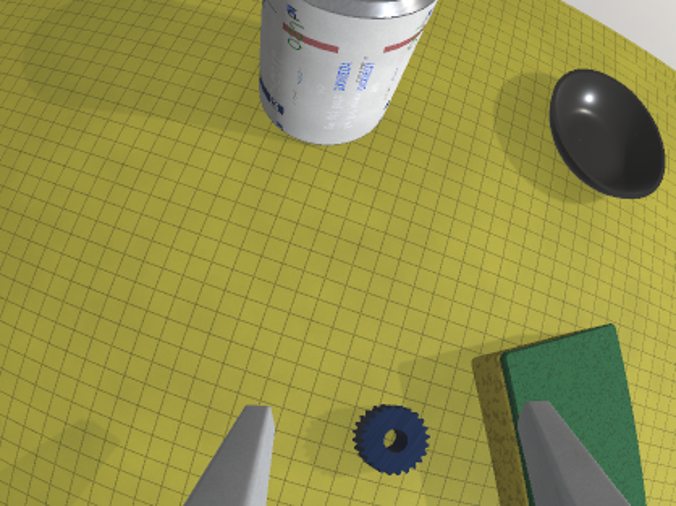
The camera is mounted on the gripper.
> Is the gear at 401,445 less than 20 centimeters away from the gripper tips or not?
Yes.
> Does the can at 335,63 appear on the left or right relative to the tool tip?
Should be left.
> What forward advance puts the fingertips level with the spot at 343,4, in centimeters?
9.9 centimeters forward.
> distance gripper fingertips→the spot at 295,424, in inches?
Distance is 4.4 inches.
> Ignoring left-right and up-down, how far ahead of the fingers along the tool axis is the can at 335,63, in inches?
4.7 inches forward.
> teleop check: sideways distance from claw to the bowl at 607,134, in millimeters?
Looks like 161 millimeters to the right.
